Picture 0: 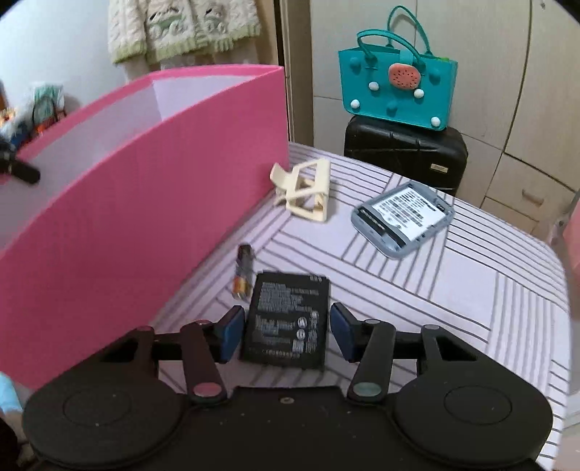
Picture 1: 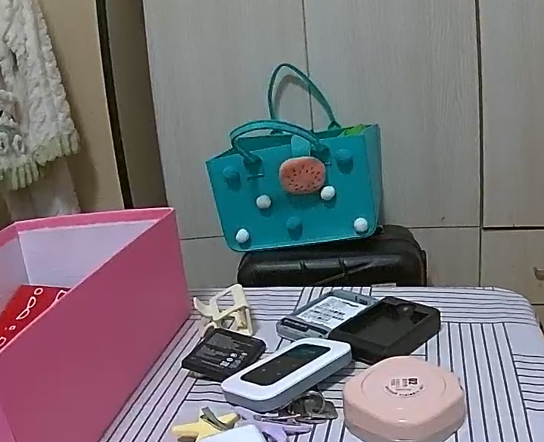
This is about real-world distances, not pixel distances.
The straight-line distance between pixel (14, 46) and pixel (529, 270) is 134.0 cm.
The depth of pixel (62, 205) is 146.2 cm.
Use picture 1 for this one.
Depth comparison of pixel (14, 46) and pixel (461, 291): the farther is pixel (14, 46).
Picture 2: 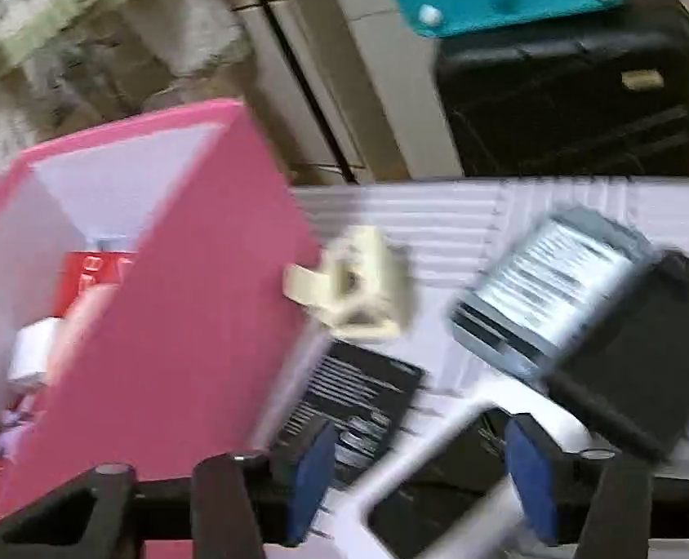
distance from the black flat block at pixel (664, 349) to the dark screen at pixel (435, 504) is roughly 11.3 cm
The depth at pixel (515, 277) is 28.6 cm.
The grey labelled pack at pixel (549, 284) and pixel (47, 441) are 22.5 cm apart.
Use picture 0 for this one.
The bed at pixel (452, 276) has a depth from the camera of 18.3 cm.
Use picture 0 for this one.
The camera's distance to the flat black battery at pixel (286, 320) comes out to 13.6 cm.
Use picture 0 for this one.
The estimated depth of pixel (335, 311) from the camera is 12.2 cm.
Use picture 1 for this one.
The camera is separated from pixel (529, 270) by 120.9 cm.
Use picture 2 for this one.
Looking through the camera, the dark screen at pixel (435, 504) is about 21.5 cm away.
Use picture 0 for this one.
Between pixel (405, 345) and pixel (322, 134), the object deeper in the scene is pixel (322, 134).
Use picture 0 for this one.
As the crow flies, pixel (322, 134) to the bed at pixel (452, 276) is 94.7 cm.
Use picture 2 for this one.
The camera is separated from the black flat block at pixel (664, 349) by 22.5 cm.
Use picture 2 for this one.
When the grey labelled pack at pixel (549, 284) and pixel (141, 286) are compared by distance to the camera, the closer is pixel (141, 286).
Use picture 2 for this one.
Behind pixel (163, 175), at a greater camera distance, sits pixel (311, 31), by 86.9 cm.
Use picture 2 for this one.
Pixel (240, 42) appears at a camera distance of 126.3 cm.
